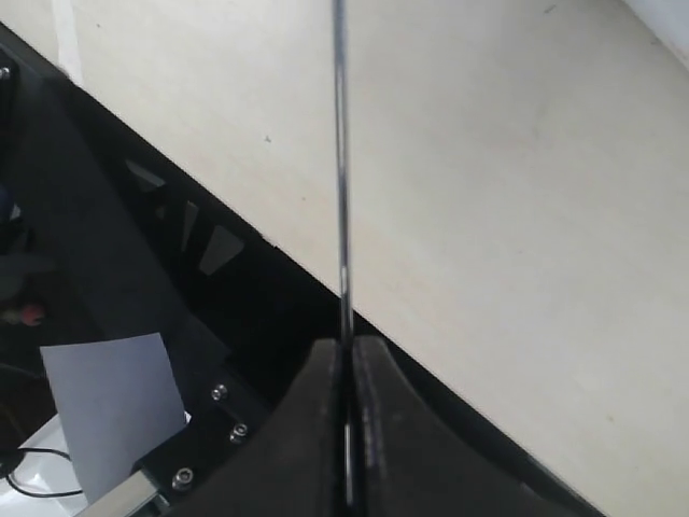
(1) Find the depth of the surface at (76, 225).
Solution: The depth is 39.9 cm.
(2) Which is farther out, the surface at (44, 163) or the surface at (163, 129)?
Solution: The surface at (44, 163).
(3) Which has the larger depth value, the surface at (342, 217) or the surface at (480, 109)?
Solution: That would be the surface at (342, 217).
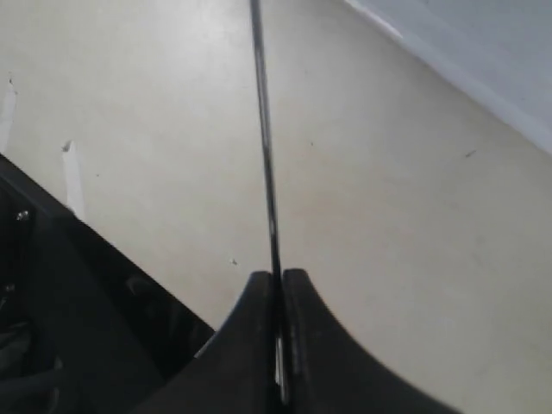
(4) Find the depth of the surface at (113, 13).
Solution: The depth is 30.8 cm.
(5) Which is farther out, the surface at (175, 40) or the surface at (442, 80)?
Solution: The surface at (175, 40).
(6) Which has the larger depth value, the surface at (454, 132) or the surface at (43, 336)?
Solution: That would be the surface at (43, 336).
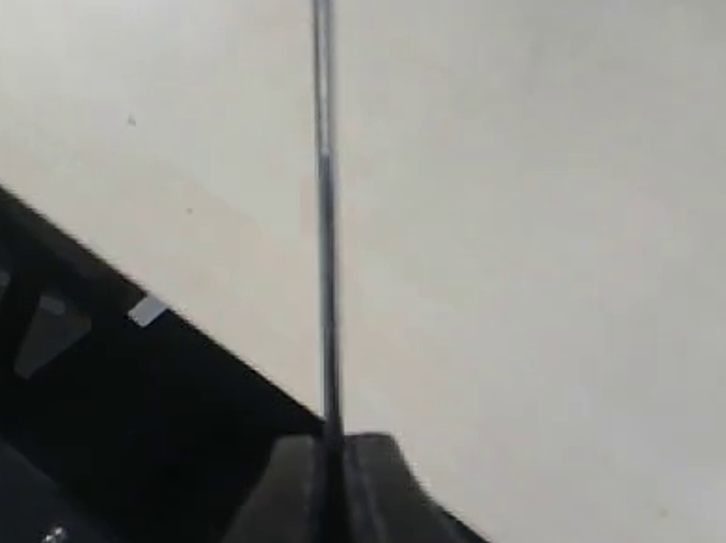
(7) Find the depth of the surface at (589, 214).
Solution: The depth is 25.2 cm.
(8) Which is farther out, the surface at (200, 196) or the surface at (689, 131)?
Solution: The surface at (200, 196).
